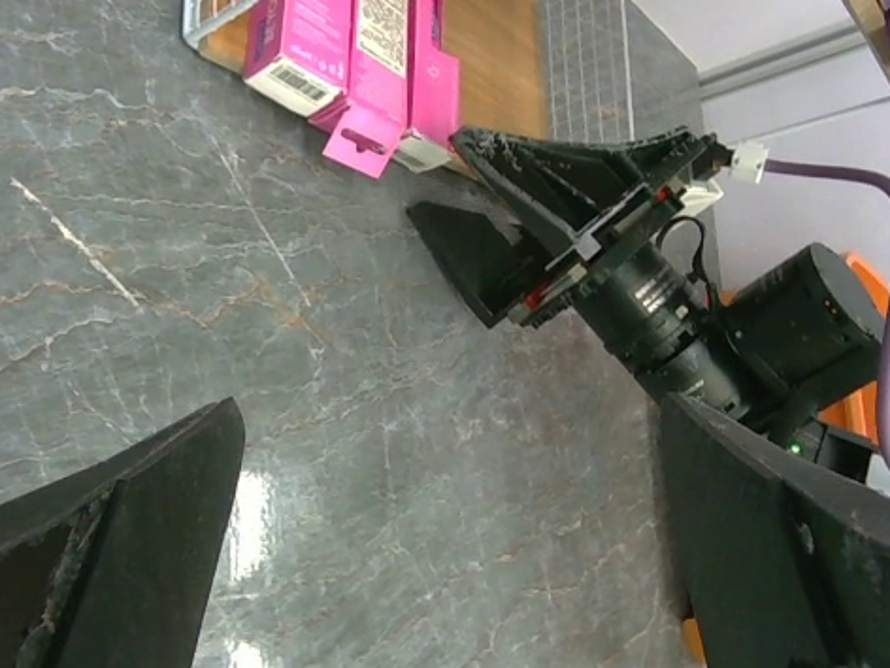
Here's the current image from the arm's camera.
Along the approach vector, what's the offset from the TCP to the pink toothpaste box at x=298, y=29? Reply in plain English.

Only counting the approach direction, the pink toothpaste box at x=298, y=29 is forward of the fingertip plane by 23.0 centimeters.

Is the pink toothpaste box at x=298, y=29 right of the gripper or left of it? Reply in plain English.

From the hand's current position, the pink toothpaste box at x=298, y=29 is to the left.

